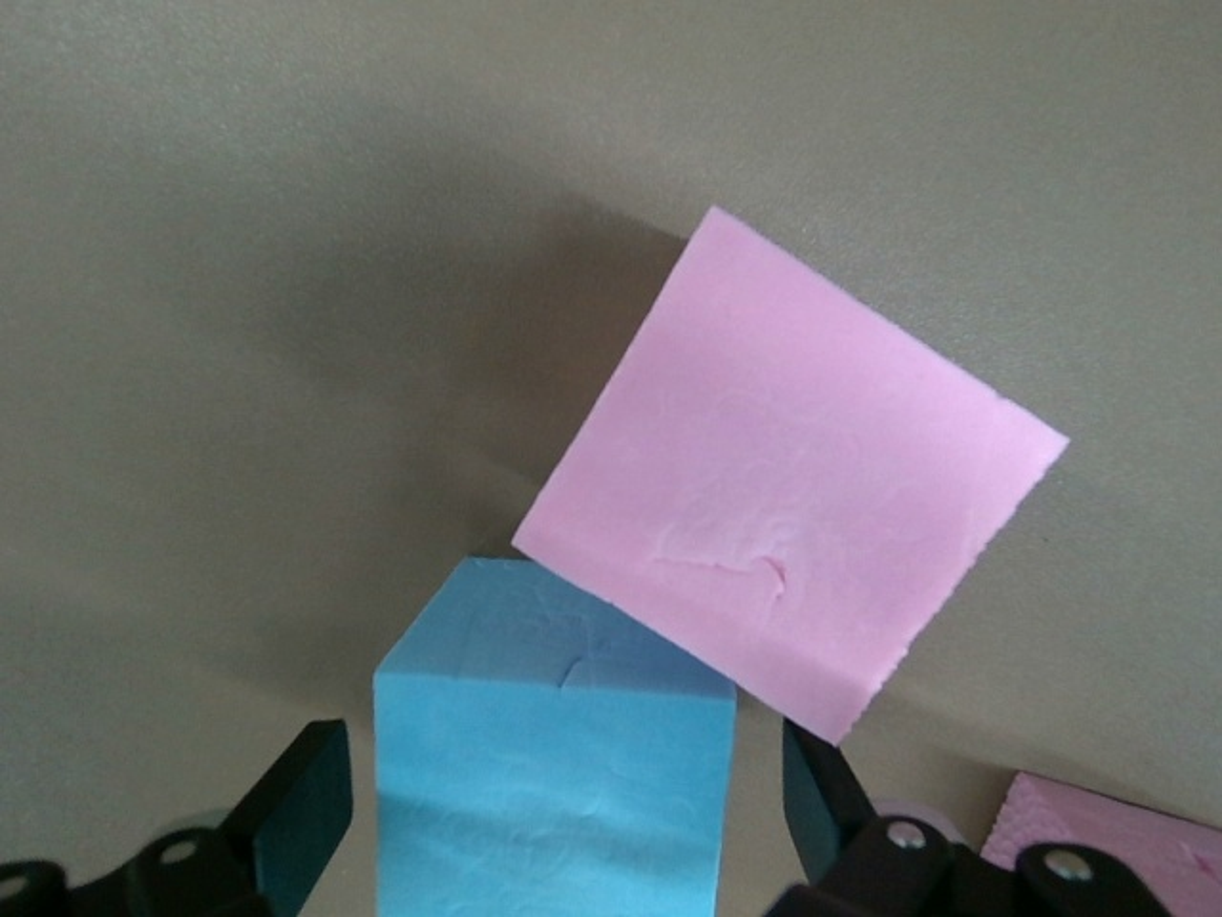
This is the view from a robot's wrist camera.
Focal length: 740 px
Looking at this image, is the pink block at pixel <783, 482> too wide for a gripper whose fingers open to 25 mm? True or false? True.
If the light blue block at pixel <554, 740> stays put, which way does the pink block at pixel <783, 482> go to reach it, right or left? Left.
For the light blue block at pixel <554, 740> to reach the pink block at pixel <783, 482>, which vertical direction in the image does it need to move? Up.
